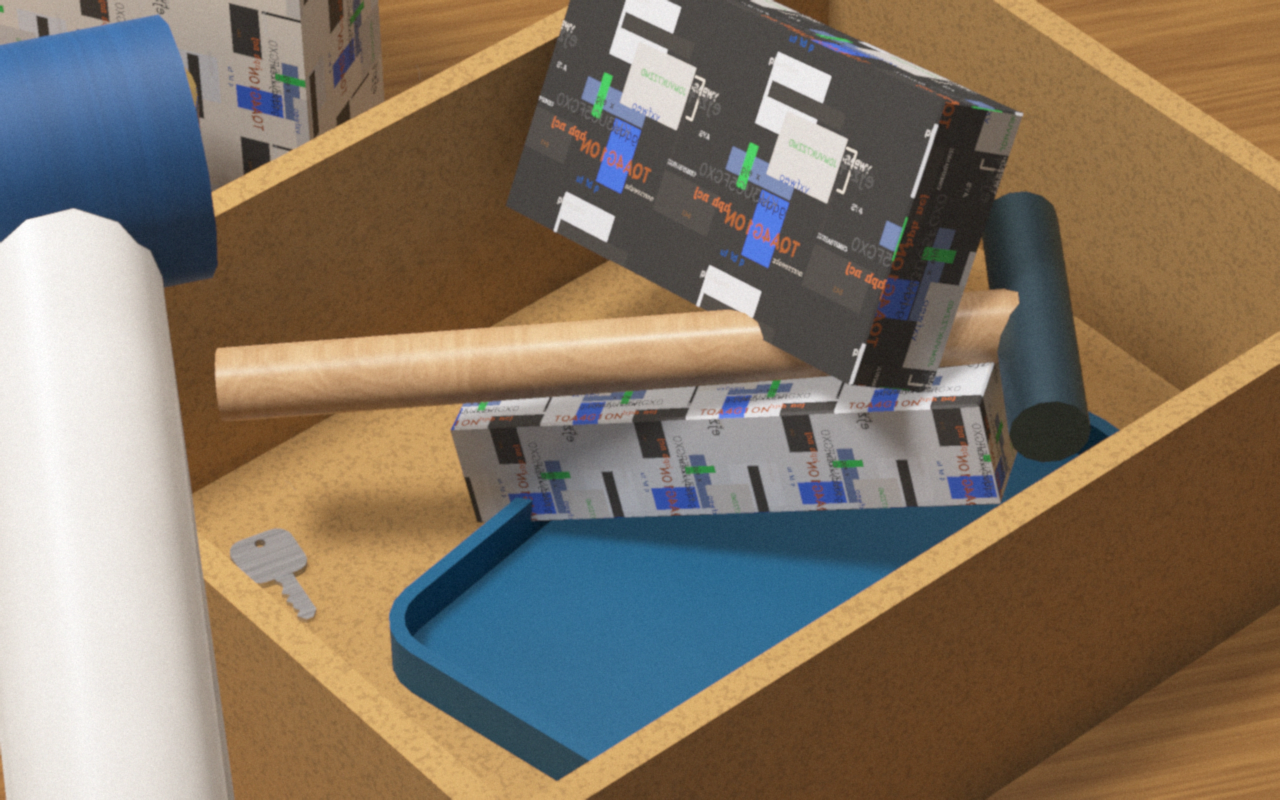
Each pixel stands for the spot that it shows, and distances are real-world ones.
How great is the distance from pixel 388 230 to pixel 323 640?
0.500 ft

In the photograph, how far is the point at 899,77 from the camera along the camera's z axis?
154.9cm

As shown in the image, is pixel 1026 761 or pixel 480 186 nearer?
pixel 1026 761

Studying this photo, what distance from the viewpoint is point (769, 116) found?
158.3cm

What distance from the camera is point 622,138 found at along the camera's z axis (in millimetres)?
1632

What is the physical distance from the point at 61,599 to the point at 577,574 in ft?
1.847

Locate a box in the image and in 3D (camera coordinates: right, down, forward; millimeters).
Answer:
(770, 175), at (44, -75, 1581)

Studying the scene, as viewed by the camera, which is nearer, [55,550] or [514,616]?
[55,550]

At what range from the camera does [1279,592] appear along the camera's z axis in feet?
5.323

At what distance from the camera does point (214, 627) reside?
148.2 cm

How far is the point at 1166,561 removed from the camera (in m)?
1.559

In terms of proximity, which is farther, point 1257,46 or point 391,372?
point 1257,46

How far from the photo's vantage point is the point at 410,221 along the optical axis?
5.485 feet

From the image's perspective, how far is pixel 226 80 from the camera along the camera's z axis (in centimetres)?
170.6

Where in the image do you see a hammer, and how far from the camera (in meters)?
[690,352], 1.579 meters

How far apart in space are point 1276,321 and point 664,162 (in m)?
0.221

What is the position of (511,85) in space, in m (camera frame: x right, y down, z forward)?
(-0.046, -0.111, 1.670)

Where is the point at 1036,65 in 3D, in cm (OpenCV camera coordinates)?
(14.2, -11.9, 168.3)

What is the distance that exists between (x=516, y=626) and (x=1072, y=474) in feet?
0.720
